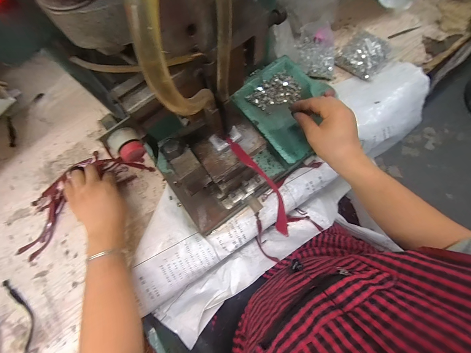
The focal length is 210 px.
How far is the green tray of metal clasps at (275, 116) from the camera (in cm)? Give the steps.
Opposite edges: (247, 79), (312, 153)
Actual size ≈ 18.9 cm
Size in the image = sqrt((312 - 247)^2 + (153 - 79)^2) = 98 px
Depth = focal length * actual size / size in the image = 210 * 18.9 / 98 = 40.5 cm
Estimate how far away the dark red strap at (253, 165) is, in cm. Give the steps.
Opposite edges: (230, 138), (285, 235)
Actual size ≈ 11.8 cm
Size in the image = sqrt((285 - 230)^2 + (235 - 138)^2) = 112 px
Depth = focal length * actual size / size in the image = 210 * 11.8 / 112 = 22.1 cm
